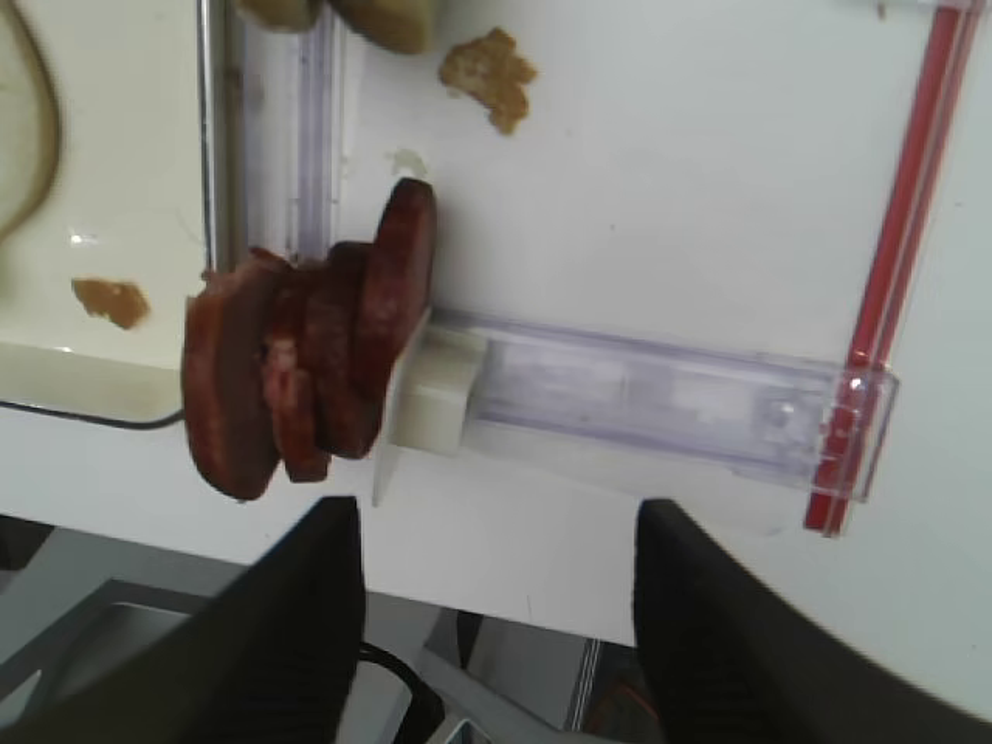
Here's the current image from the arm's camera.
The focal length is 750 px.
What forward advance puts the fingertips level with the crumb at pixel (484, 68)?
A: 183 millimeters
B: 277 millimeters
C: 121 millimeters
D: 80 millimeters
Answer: C
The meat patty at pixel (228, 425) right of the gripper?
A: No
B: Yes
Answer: A
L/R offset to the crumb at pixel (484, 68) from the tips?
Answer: 3 millimeters left
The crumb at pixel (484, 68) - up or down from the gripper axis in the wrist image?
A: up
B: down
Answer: A
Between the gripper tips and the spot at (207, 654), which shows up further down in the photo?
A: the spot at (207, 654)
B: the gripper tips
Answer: A
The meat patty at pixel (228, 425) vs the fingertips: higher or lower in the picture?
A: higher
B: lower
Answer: A
